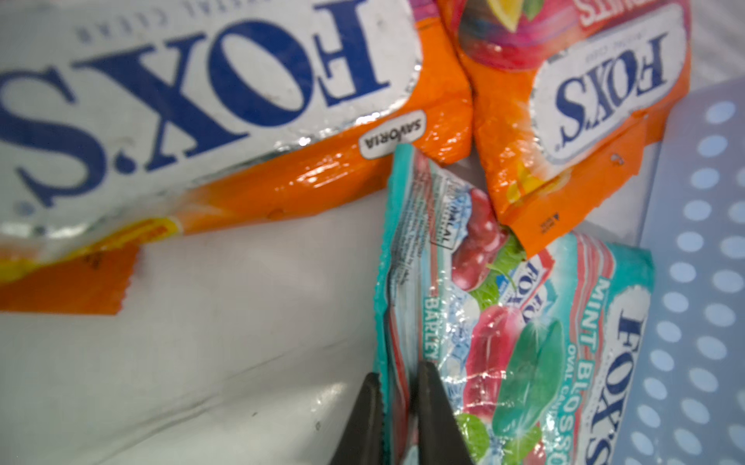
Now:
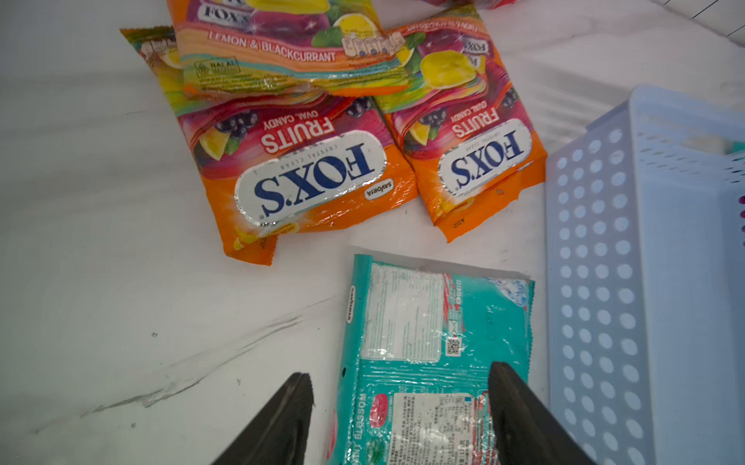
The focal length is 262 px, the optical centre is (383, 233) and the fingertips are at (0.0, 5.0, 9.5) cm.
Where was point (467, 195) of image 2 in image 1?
[568, 162]
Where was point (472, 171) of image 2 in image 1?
[589, 110]
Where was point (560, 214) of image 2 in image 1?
[687, 207]
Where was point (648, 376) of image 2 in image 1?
out of view
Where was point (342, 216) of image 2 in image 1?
[304, 194]
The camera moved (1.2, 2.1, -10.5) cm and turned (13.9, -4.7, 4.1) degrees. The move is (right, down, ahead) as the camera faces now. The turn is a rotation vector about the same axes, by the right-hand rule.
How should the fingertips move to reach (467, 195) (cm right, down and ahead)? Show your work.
Match in image 1: (568, 162)
Lens distortion: small
With the camera's turn undone = (568, 162) rotated by (-13.9, 4.7, -4.1) degrees = (590, 211)
Disparity in x = 590 - 467 = 123 px
Pixels from centre = 590 - 383 = 207 px
Depth = (focal length · move right - pixels from centre · move ahead) / disparity = (262 · 1.2 - 207 · (-10.5)) / 123 = (314.4 - (-2173.5)) / 123 = 2487.9 / 123 = 20.2 cm
Right of the camera ≈ 6.5 cm
Down from the camera ≈ -2.7 cm
From the fingertips = (right, down, depth) - fingertips = (6.5, -2.7, 20.2) - (0.0, 5.0, 9.5) = (6.5, -7.7, 10.7) cm
Would the fingertips close on that exact spot? no
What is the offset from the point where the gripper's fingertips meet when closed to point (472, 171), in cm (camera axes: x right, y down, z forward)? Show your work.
Match in image 1: (589, 110)
Lens distortion: small
With the camera's turn undone = (589, 110) rotated by (-13.9, 4.7, -4.1) degrees = (599, 161)
Disparity in x = 599 - 472 = 127 px
Pixels from centre = 599 - 383 = 216 px
Depth = (focal length · move right - pixels from centre · move ahead) / disparity = (262 · 1.2 - 216 · (-10.5)) / 127 = (314.4 - (-2268)) / 127 = 2582.4 / 127 = 20.3 cm
Right of the camera ≈ 6.9 cm
Down from the camera ≈ -4.5 cm
From the fingertips = (right, down, depth) - fingertips = (6.9, -4.5, 20.3) - (0.0, 5.0, 9.5) = (6.9, -9.5, 10.8) cm
Would the fingertips close on that exact spot? no
